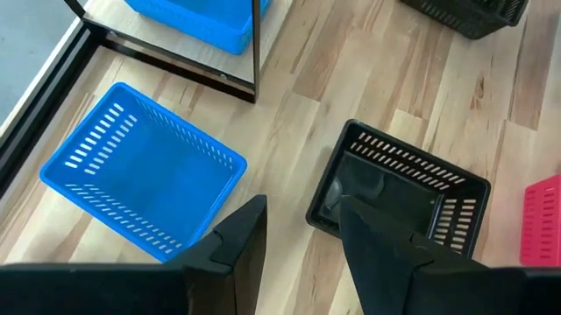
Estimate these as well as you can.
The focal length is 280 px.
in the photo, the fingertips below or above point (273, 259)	Above
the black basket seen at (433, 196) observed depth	328 millimetres
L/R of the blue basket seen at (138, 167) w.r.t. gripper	Left
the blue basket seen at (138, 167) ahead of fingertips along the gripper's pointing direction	193 millimetres
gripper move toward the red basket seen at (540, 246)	264 millimetres to the right; 133 millimetres down; 154 millimetres forward
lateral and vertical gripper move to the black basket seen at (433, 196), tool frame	165 millimetres to the right; 96 millimetres down
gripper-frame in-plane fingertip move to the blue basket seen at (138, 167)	169 millimetres to the left; 59 millimetres down
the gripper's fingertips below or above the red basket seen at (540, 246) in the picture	Above
